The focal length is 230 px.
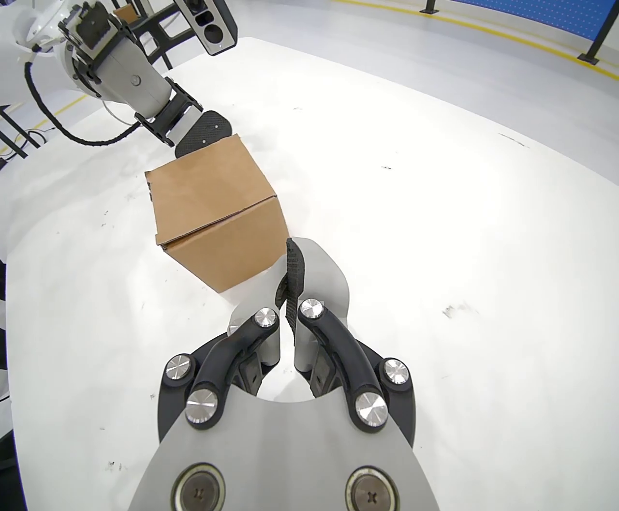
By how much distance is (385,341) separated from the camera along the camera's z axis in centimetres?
16.9

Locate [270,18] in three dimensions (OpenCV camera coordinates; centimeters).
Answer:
(-26.7, -271.7, 251.3)

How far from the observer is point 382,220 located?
0.721 feet

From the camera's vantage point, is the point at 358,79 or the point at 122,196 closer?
the point at 122,196

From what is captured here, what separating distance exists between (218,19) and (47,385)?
0.38 metres

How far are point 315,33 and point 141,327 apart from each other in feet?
9.52

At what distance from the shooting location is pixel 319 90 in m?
0.35

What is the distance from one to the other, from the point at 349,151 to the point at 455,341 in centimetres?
22.2

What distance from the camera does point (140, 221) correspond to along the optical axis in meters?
0.28

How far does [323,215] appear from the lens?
23.5 cm

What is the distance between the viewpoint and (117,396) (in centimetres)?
18.5

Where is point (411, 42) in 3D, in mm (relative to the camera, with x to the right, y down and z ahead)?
(965, -1715, 1730)

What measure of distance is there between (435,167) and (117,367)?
36.0 cm

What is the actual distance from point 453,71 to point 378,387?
85.33 inches

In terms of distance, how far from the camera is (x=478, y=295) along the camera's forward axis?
0.17 meters

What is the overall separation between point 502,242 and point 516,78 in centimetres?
206.5

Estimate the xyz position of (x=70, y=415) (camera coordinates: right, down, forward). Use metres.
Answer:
(-0.187, 0.137, 0.184)

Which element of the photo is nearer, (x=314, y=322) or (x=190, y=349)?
(x=314, y=322)

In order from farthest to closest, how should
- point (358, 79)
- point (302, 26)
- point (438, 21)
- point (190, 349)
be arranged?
point (302, 26)
point (438, 21)
point (358, 79)
point (190, 349)

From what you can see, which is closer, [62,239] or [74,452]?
[74,452]

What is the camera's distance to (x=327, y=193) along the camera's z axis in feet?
0.81

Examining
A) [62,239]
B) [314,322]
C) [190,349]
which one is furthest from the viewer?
[62,239]

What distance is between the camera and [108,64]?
16.4 centimetres
